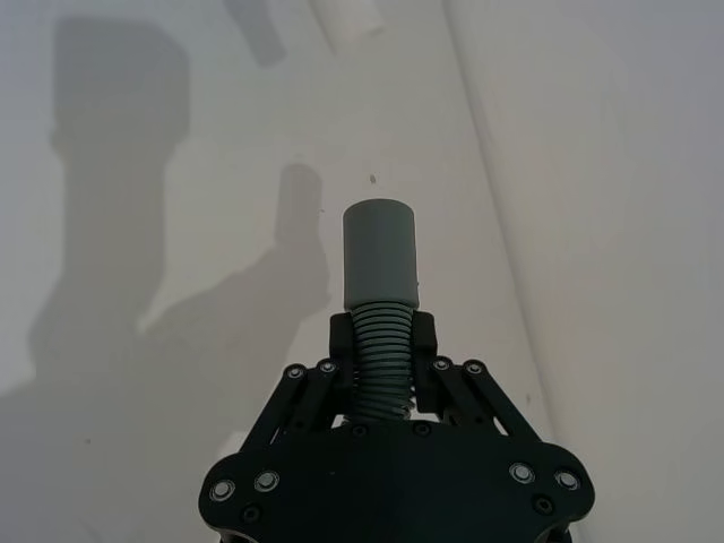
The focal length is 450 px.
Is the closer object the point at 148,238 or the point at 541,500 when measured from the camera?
the point at 541,500

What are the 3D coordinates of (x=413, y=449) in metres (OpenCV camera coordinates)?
(0.012, 0.045, 0.112)

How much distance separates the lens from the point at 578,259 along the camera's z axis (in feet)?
1.375

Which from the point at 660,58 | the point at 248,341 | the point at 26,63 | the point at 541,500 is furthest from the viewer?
the point at 660,58

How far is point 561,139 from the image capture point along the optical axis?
1.312 feet

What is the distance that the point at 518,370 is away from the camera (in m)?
0.391

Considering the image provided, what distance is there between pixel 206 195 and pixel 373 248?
0.106 meters

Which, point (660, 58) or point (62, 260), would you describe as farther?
point (660, 58)

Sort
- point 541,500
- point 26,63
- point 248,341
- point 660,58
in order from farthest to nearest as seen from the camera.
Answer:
point 660,58 → point 248,341 → point 26,63 → point 541,500

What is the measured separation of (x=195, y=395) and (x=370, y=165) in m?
0.176

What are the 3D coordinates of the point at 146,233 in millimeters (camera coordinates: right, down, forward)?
(-102, -18, 208)

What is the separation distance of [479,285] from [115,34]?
0.290 metres

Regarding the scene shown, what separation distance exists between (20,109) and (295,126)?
0.427ft

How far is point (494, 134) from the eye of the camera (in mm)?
396

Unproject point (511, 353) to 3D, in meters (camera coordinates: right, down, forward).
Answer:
(0.129, 0.072, 0.387)

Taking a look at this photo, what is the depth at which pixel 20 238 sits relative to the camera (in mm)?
179

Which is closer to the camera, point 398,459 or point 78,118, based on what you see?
point 398,459

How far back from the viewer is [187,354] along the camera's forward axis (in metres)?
0.217

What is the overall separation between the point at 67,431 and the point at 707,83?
44.1 cm

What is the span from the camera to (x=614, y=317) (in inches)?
16.18

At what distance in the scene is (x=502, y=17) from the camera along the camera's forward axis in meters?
0.404

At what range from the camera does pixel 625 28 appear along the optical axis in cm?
34.2

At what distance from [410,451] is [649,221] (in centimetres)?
35.2
